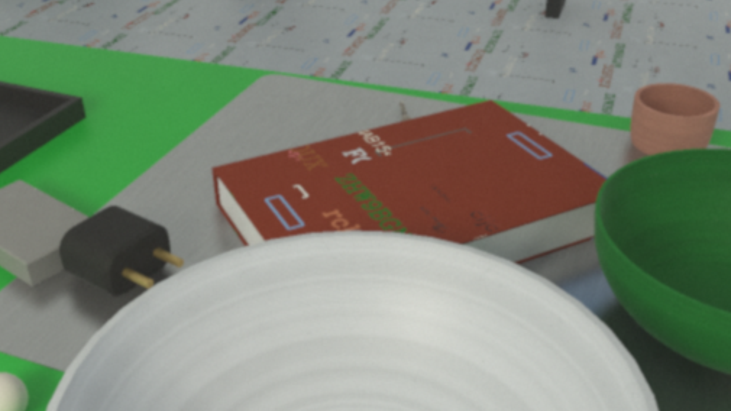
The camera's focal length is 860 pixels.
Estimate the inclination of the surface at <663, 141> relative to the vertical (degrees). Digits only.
5
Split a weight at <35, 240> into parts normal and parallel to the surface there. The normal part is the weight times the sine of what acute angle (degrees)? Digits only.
90
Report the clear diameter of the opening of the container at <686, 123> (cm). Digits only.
4.2
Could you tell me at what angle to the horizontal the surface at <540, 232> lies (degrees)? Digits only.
90
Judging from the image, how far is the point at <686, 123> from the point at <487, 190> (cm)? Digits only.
13.9
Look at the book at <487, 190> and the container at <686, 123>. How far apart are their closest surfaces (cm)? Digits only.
6.5
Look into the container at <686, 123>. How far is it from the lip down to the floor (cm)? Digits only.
2.5
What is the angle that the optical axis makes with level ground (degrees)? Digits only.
32
